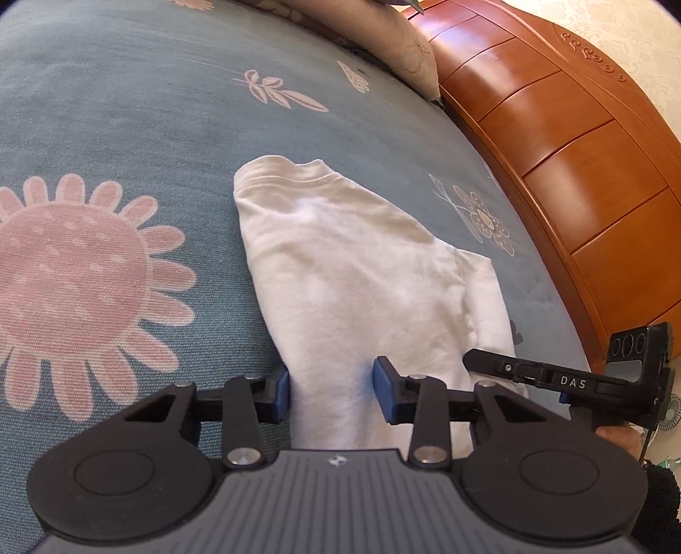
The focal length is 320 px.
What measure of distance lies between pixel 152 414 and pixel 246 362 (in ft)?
0.248

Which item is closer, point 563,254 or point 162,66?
point 162,66

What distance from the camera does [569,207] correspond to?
25.69 inches

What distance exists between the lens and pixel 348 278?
0.584ft

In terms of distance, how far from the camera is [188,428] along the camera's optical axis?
73 mm

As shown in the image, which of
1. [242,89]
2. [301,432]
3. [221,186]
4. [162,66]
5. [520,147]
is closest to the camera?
[301,432]

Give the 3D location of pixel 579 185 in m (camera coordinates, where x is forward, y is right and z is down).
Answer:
(0.629, 0.643, -0.271)

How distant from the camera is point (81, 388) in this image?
0.314 feet

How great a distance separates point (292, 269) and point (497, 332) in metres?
0.197

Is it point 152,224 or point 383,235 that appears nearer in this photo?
point 152,224

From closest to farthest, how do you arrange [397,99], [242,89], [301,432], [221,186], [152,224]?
1. [301,432]
2. [152,224]
3. [221,186]
4. [242,89]
5. [397,99]

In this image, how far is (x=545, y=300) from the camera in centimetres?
51.5

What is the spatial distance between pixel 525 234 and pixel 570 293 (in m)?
0.193

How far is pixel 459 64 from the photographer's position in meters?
0.912

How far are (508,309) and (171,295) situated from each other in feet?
1.276

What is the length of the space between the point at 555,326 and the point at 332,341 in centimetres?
53.4

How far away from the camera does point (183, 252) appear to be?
6.23 inches

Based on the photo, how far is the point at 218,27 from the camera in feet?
1.101

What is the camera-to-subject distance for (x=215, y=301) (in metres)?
0.157

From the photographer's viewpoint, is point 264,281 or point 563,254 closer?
point 264,281

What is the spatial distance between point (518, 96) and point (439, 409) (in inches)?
42.80

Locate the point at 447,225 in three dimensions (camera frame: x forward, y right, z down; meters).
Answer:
(0.382, 0.139, -0.080)

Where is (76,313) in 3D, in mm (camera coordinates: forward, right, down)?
(108, -118, 12)
